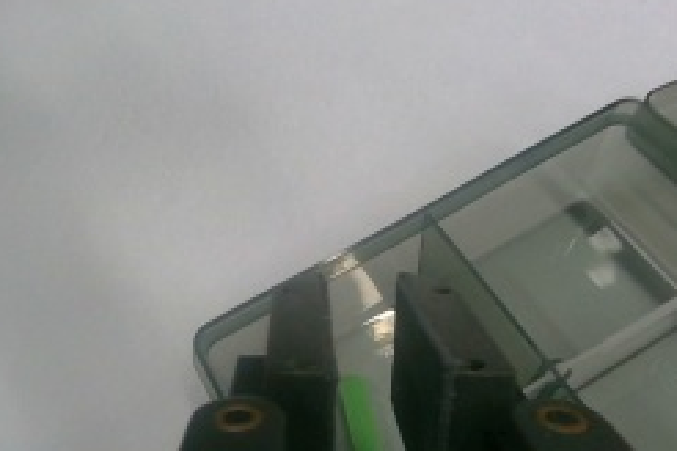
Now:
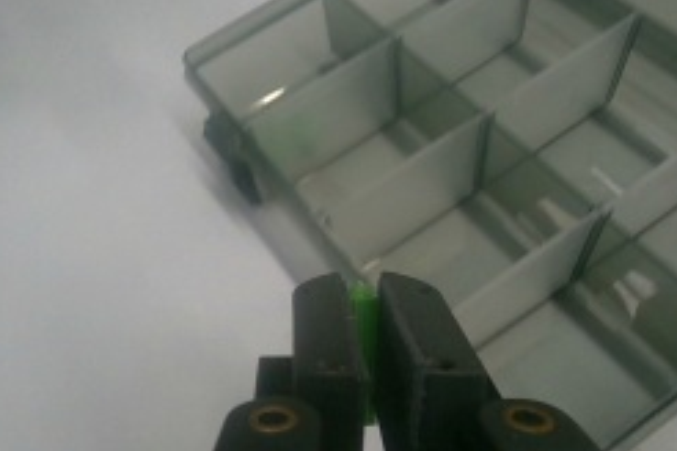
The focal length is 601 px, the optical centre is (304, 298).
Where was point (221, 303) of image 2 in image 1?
out of view
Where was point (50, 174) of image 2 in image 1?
out of view
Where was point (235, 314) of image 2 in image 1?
out of view
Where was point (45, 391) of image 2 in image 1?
out of view
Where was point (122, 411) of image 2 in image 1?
out of view
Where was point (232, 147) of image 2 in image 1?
out of view
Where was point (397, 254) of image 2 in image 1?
out of view
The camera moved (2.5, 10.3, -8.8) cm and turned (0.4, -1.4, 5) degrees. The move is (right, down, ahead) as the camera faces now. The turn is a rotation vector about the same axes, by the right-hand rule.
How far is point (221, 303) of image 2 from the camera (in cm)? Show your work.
Same point in image 1: out of view, so can't triangulate
Estimated depth ≈ 22.3 cm
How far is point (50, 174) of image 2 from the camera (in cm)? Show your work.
Same point in image 1: out of view, so can't triangulate
Estimated depth ≈ 26.8 cm
